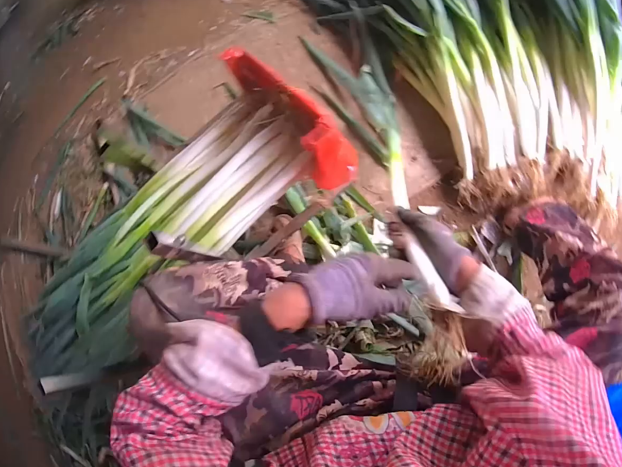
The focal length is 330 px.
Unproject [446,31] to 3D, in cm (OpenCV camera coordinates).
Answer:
(32.8, -51.3, 65.5)

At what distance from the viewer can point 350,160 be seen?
0.530 metres

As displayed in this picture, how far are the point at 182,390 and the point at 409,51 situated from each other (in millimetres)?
895

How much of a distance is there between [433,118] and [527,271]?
457 millimetres

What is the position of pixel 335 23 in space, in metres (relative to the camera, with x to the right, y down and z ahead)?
(0.066, -0.667, 0.880)

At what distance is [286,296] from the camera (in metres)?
0.278

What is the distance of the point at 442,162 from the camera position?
0.752 meters

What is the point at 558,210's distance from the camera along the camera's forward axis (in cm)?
53.5

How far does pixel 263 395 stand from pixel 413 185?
613 mm

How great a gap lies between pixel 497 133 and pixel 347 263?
60.1 cm

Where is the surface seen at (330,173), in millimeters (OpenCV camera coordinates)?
(33, -101, 543)

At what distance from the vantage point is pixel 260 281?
44.2 cm

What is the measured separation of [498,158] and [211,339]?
71.4 cm

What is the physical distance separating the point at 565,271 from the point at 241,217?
60.0 centimetres

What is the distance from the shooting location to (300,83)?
0.969 m

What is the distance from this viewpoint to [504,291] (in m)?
0.339

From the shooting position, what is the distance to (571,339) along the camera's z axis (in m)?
0.341

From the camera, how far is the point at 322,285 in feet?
0.926
